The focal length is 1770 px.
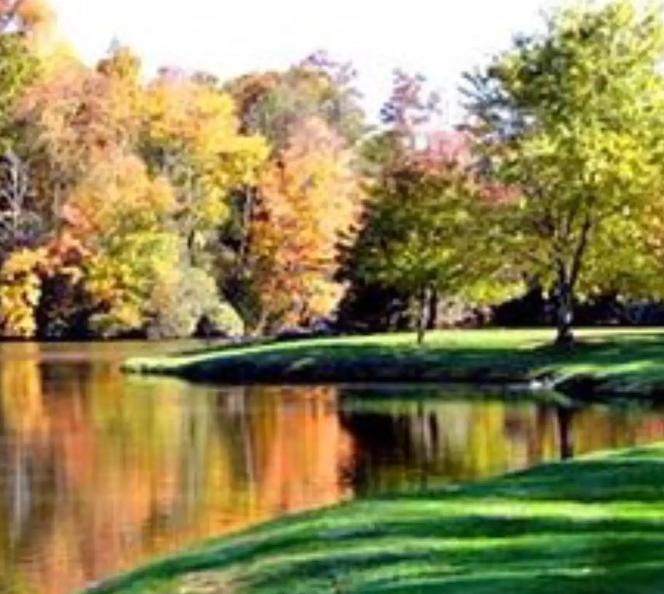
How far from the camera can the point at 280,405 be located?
156 ft

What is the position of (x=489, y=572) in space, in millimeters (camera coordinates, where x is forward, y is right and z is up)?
(13919, 1238, -2171)

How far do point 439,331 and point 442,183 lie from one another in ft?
31.5

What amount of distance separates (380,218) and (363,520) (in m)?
45.7

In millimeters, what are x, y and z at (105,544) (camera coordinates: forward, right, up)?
(24167, -3115, -3396)

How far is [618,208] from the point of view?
57546mm

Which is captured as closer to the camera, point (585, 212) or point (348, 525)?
point (348, 525)

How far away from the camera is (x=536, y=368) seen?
52.9 meters

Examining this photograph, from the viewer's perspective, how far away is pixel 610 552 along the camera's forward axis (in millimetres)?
14509

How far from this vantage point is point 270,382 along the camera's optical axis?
57.7 m

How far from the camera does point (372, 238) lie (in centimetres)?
6457

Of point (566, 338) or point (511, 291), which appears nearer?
point (566, 338)

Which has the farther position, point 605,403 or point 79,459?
point 605,403

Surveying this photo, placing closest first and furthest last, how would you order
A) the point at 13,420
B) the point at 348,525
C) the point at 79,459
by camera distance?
the point at 348,525, the point at 79,459, the point at 13,420

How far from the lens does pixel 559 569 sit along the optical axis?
13.7 meters

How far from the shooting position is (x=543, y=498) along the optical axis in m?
19.0

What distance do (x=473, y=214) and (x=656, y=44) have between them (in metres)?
8.25

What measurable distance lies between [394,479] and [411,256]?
3267 cm

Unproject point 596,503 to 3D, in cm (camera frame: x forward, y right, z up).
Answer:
(1807, 269, -211)

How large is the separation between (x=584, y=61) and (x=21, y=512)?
34.3 metres

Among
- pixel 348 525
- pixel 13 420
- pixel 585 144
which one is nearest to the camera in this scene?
pixel 348 525

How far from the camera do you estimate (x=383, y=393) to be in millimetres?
50533

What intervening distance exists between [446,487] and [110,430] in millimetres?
20159
